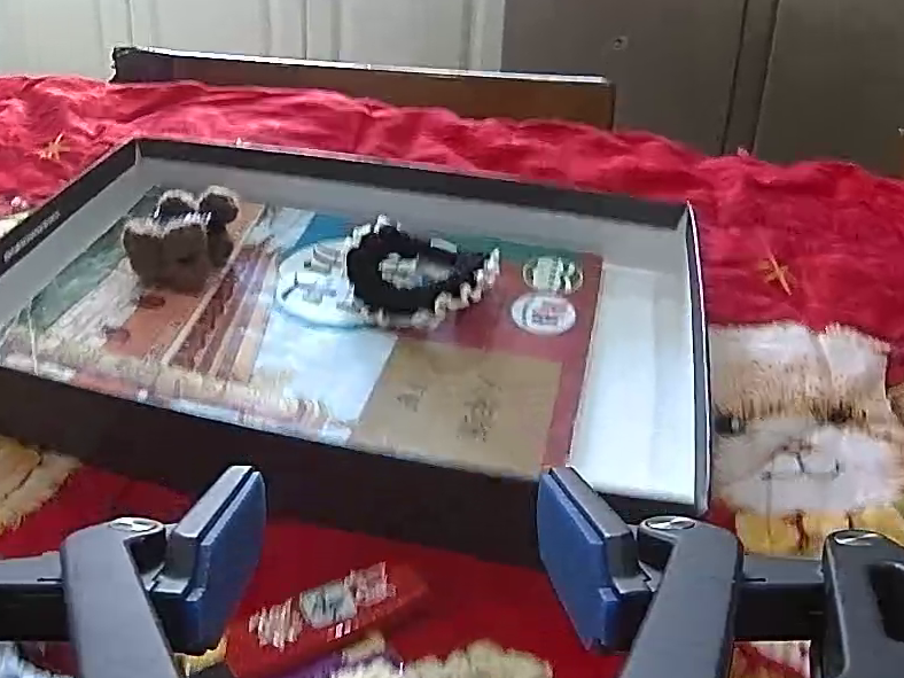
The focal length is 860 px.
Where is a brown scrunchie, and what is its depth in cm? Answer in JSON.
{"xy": [177, 246], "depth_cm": 39.2}
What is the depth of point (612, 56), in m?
1.343
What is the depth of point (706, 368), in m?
0.304
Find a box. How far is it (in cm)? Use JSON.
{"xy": [195, 365], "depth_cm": 35.6}
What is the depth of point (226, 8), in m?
1.830
